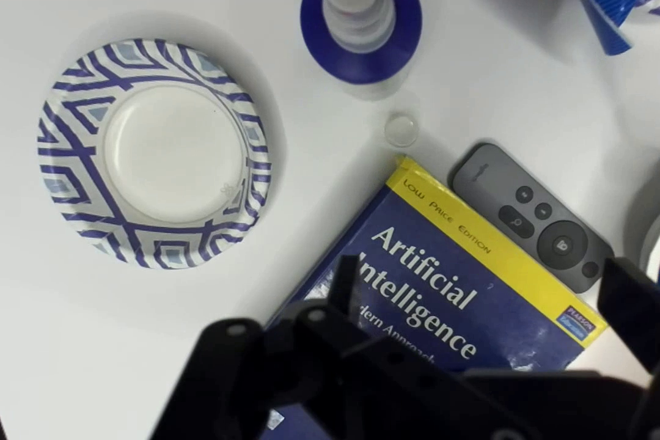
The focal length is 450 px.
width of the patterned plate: 150 mm.
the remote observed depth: 334 mm.
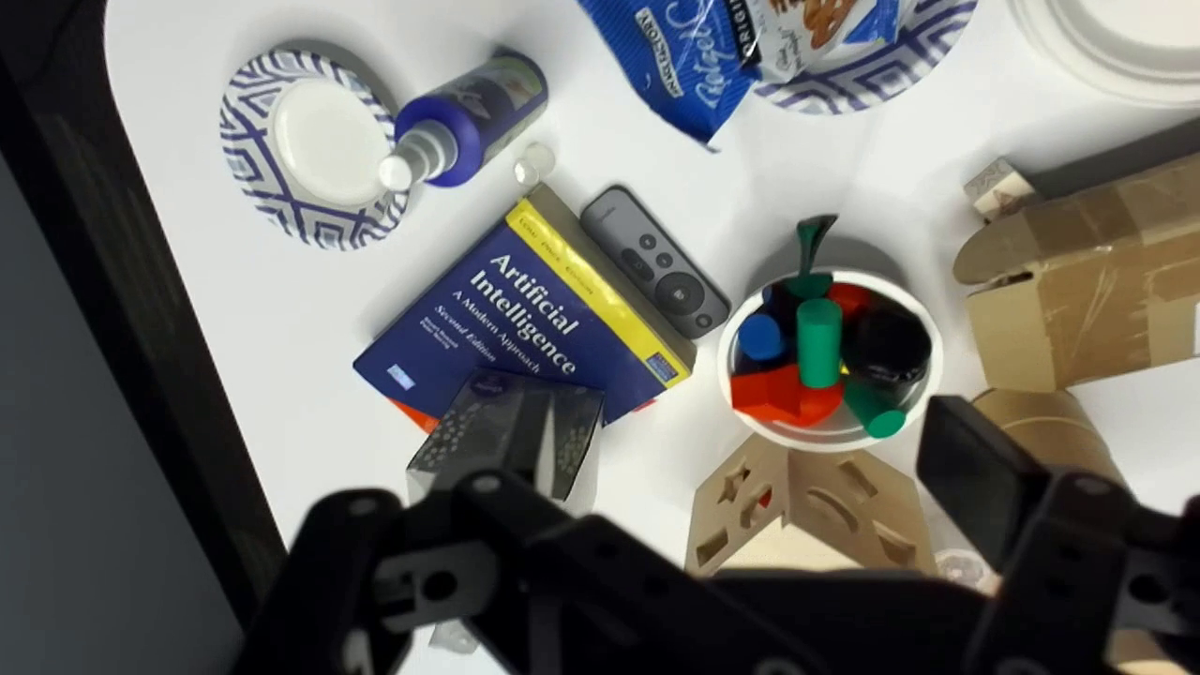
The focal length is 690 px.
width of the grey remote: 46 mm.
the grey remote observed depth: 530 mm.
